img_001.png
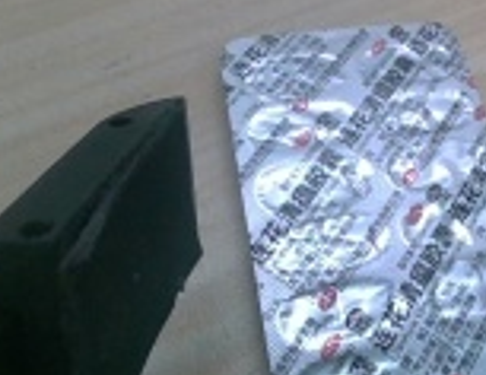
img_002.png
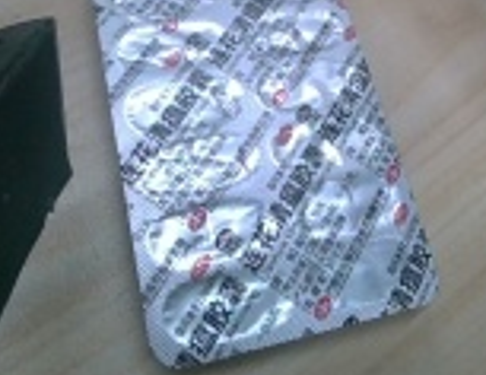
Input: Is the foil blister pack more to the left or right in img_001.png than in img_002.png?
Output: right
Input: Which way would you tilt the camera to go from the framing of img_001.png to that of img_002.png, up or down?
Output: down
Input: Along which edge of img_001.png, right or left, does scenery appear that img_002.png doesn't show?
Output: left
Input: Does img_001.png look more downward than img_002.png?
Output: no
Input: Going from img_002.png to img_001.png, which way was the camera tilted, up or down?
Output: up
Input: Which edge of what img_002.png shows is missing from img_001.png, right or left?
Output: right
